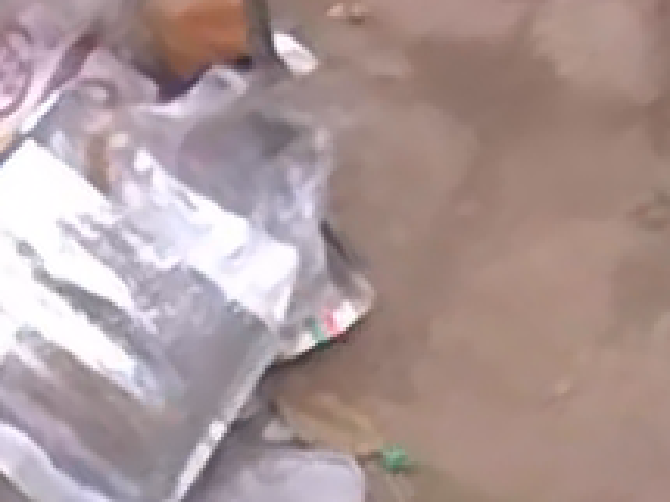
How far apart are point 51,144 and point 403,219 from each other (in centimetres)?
24.8

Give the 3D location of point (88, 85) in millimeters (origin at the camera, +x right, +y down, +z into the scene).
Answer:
(-147, -99, 1149)

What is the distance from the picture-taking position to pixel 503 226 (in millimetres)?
1215

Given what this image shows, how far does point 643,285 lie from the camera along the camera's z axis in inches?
47.43

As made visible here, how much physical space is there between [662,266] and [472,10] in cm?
21.9

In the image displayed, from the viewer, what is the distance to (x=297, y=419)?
3.741 ft

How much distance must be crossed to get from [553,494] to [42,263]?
0.329 meters

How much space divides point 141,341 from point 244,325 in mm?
72

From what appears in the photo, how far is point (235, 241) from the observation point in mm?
1133

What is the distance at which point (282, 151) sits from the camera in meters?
1.122

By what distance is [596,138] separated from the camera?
125.1 centimetres

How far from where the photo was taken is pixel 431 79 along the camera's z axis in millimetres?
1256

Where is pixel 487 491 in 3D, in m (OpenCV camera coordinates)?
(0.087, 0.139, 1.136)

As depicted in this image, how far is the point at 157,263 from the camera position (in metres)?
1.043

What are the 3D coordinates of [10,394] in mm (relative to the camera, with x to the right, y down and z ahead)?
(-173, 77, 1024)

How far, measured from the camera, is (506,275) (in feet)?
3.942
